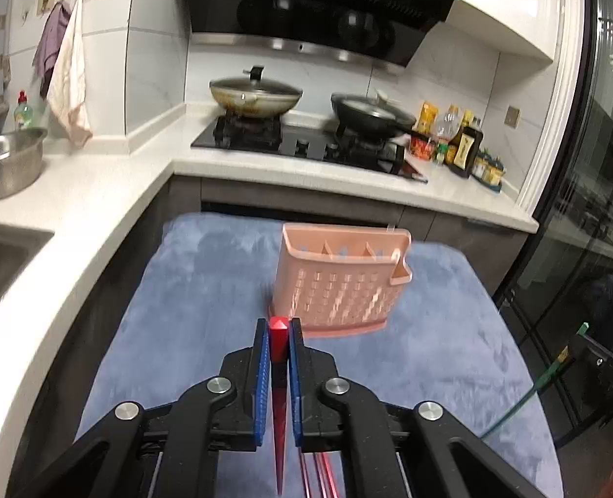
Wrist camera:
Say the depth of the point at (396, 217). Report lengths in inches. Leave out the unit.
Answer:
35.1
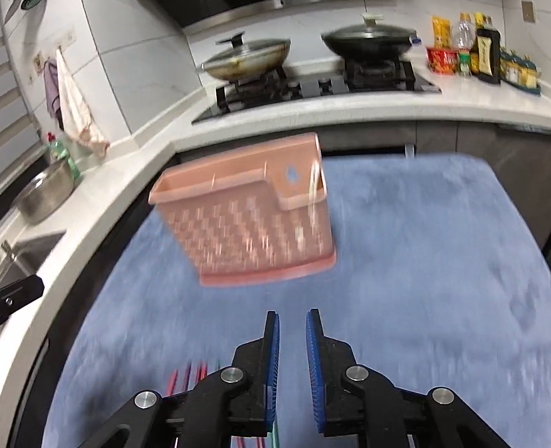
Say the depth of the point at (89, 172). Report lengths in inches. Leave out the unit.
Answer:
33.1
